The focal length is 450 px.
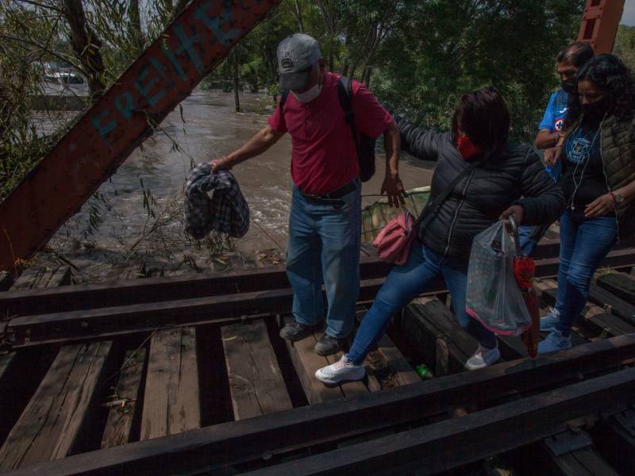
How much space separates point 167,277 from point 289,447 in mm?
1796

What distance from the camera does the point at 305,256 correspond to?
290 cm

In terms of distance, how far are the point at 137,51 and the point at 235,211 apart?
76.7 inches

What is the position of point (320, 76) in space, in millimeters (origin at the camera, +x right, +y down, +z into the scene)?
(16, -890, 2463)

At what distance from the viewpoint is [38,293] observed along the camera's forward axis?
3228 mm

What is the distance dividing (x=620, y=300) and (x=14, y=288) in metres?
5.05

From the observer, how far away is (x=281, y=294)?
337 centimetres

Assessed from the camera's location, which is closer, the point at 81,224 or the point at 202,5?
the point at 202,5

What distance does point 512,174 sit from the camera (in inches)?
88.0

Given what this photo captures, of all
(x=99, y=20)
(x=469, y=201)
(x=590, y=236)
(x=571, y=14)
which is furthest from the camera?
(x=571, y=14)

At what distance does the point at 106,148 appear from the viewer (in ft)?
10.4

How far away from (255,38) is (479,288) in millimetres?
31495

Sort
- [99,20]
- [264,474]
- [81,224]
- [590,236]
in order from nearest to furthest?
[264,474] → [590,236] → [99,20] → [81,224]

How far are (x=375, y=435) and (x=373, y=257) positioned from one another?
6.08 ft

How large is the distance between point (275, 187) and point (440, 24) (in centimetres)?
705

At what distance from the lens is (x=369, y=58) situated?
50.5ft

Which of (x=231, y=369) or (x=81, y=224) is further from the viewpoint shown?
(x=81, y=224)

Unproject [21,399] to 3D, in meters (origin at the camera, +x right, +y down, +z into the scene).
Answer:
(-1.88, 1.02, 2.87)

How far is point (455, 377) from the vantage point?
253 cm

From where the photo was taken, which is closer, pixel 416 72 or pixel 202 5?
pixel 202 5

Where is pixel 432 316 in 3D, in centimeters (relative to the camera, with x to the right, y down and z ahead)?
(89, 60, 344)

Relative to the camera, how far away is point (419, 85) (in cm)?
1313

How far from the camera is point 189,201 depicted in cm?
300
